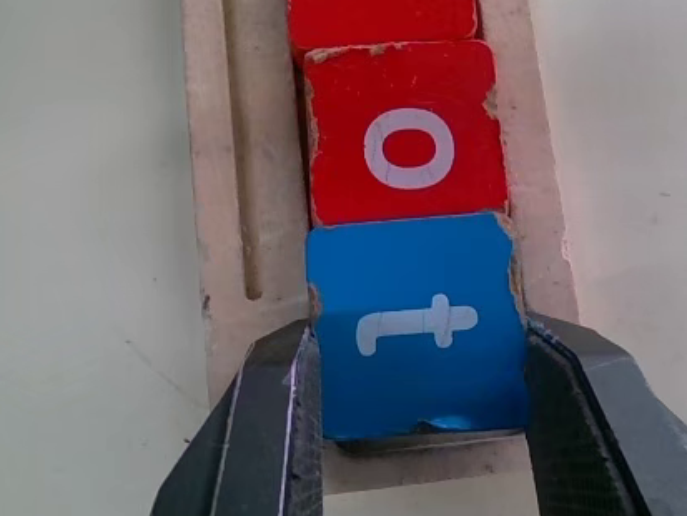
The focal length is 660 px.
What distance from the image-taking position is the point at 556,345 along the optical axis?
0.272ft

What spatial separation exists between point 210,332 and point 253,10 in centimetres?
5.6

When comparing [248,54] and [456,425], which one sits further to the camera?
[248,54]

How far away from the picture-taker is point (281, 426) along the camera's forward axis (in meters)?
0.069

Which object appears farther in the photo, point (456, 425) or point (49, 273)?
point (49, 273)

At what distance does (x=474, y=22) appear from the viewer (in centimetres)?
10.9

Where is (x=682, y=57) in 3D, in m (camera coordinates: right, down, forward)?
(0.061, -0.036, 0.117)

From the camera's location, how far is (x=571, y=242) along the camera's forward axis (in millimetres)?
111

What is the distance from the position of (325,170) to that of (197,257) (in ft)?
0.088

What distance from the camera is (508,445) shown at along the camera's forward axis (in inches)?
4.02

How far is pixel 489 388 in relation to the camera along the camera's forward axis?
0.295 feet

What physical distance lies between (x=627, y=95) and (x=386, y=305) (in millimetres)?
60

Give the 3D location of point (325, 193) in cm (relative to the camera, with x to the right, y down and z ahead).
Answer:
(-0.3, -1.0, 10.4)

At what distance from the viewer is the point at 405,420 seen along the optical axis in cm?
9.0

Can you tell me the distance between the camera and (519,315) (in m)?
0.093

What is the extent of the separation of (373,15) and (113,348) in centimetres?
7.0

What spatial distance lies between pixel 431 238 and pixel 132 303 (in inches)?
2.05

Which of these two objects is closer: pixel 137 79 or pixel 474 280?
pixel 474 280

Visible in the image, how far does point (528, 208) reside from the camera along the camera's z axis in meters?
0.108

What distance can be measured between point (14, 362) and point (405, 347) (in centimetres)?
6.7

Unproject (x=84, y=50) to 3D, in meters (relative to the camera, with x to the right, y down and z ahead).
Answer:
(-0.047, -0.037, 0.120)
